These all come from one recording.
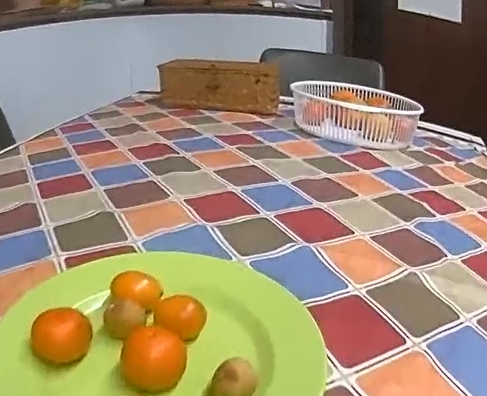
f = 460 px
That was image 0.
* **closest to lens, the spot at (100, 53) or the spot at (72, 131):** The spot at (72, 131)
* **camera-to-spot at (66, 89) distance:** 162.2cm
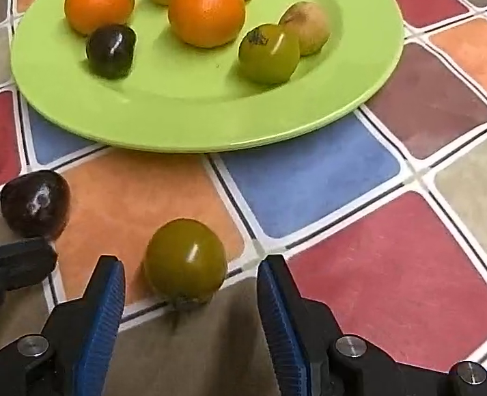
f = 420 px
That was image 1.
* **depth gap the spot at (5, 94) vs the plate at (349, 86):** 2.7cm
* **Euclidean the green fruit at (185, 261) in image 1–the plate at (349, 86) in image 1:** 10.4cm
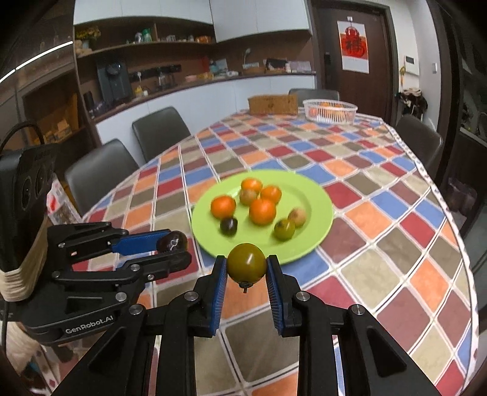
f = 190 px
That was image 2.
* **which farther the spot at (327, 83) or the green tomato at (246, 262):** The spot at (327, 83)
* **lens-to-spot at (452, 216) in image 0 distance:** 55.9cm
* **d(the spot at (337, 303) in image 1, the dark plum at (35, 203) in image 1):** 11.3cm
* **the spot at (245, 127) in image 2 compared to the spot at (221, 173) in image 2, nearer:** The spot at (221, 173) in image 2
